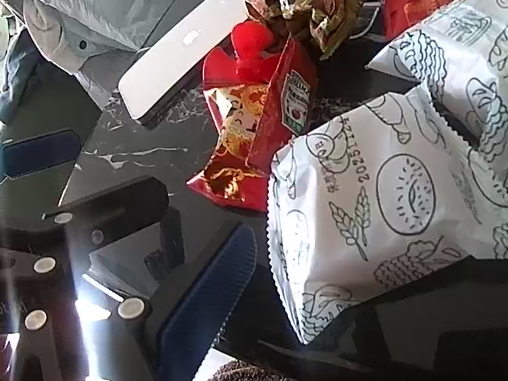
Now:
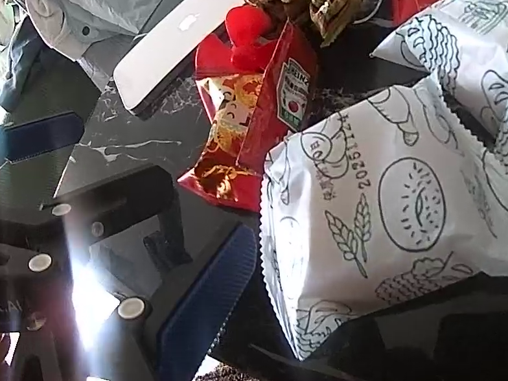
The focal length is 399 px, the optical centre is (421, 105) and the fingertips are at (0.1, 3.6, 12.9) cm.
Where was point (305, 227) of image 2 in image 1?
[311, 217]
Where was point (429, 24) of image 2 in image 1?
[419, 38]
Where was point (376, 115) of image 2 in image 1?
[373, 117]
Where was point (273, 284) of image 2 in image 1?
[279, 273]
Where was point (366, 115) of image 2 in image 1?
[364, 118]
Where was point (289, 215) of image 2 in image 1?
[296, 208]
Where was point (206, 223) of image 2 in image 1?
[207, 226]
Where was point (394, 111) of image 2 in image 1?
[389, 114]
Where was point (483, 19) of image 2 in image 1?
[467, 33]
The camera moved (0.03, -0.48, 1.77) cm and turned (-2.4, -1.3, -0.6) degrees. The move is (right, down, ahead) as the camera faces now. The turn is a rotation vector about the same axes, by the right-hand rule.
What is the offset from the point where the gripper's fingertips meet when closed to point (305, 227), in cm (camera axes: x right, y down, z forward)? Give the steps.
Same point in image 1: (311, 217)
Lens distortion: large, but it mostly cancels out here
With the camera's turn undone = (311, 217) rotated by (2.4, 1.3, 0.6) degrees = (321, 197)
Disparity in y = 197 - 227 = -30 px
Pixels from centre = 197 - 105 = 92 px
Depth = (focal length * move down - pixels from centre * move ahead) / disparity = (399 * (-0.48) - 92 * 1.77) / (-30) = (-191.52 - 162.84) / (-30) = -354.36 / (-30) = 11.8 cm
Right of the camera ≈ -3.7 cm
Down from the camera ≈ 3.9 cm
Offset = (right, down, depth) - fingertips = (-3.7, 3.9, 11.8) - (0.1, 3.6, 12.9) = (-3.8, 0.3, -1.1) cm
Is that point where the fingertips would close? maybe
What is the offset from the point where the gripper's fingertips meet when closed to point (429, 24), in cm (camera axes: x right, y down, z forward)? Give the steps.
Same point in image 1: (419, 38)
Lens distortion: small
With the camera's turn undone = (419, 38) rotated by (2.4, 1.3, 0.6) degrees = (429, 21)
Disparity in y = 21 - 24 = -3 px, too small to triangulate
Depth ≈ 15.6 cm
Right of the camera = (x - centre x) * depth / focal length = (429 - 421) * 15.6 / 399 = 0.3 cm
Down from the camera = (y - centre y) * depth / focal length = (24 - 105) * 15.6 / 399 = -3.2 cm
Offset = (right, down, depth) - fingertips = (0.3, -3.2, 15.6) - (0.1, 3.6, 12.9) = (0.2, -6.8, 2.7) cm
Is that point where the fingertips would close? no
